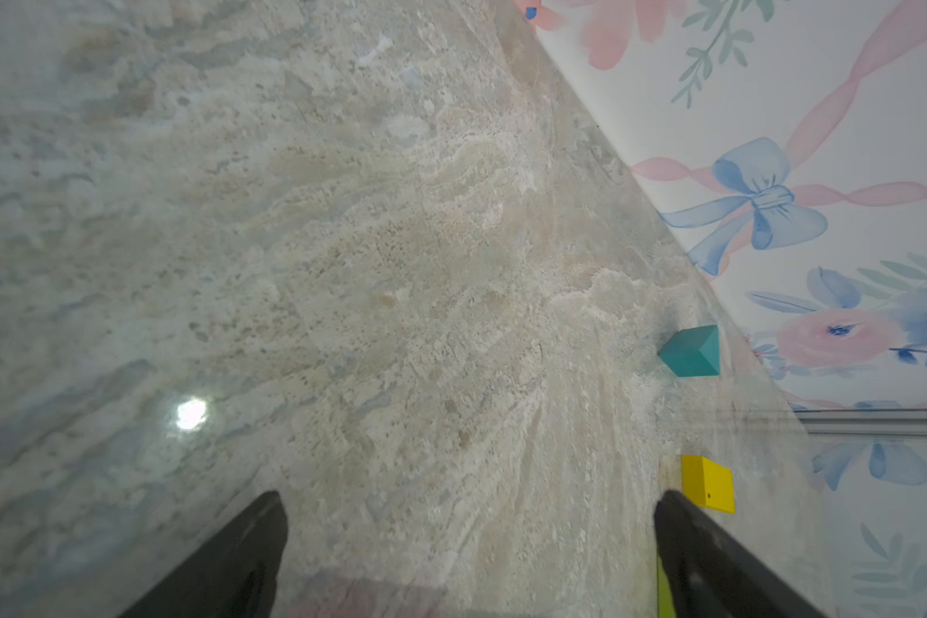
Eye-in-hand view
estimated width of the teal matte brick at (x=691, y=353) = 43mm
